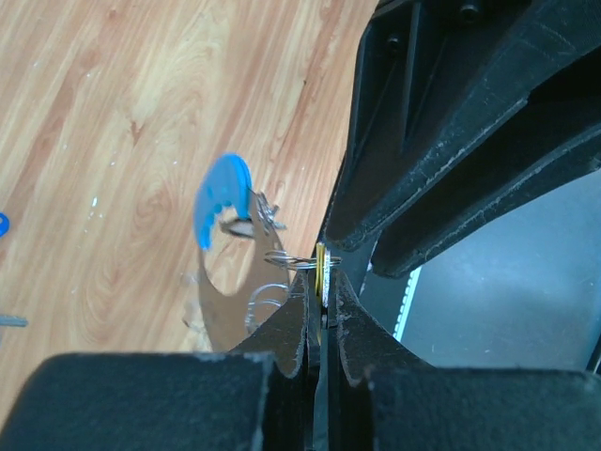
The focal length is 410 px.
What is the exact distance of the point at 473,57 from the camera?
0.108m

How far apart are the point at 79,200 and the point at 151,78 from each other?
0.133 m

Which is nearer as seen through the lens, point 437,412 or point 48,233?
point 437,412

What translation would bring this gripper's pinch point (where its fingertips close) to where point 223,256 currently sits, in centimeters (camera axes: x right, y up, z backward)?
(-8.3, -1.2, -25.9)

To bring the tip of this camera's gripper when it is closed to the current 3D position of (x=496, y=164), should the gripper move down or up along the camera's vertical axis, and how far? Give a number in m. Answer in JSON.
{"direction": "up", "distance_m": 0.038}

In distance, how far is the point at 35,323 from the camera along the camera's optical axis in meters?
0.357

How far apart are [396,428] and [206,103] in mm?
418

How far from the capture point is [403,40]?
13.4 centimetres

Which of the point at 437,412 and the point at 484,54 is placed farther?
the point at 484,54

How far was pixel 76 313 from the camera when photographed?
14.42 inches

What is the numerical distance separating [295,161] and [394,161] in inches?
12.64

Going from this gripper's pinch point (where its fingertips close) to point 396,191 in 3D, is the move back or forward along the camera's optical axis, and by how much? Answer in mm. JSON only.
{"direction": "back", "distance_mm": 30}

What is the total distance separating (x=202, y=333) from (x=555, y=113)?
355 mm

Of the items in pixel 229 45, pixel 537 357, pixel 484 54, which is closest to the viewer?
pixel 484 54

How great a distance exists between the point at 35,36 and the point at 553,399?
18.10 inches

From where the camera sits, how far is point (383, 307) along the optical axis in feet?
1.480

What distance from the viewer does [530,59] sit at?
0.309 feet

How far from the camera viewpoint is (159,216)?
0.392 meters

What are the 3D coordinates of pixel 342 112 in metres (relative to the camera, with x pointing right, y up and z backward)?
(0.048, 0.128, -0.457)

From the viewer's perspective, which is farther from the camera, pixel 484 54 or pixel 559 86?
pixel 559 86

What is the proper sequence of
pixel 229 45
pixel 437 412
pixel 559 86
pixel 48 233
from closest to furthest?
pixel 437 412 → pixel 559 86 → pixel 48 233 → pixel 229 45

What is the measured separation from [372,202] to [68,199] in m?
0.335

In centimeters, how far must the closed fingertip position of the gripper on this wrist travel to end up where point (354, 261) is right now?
29.9

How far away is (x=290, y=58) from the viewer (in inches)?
17.41

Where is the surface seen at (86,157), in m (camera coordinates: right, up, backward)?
(-0.191, 0.061, -0.376)

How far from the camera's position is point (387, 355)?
0.248 ft

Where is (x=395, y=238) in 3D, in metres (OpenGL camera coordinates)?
(0.035, -0.005, -0.146)
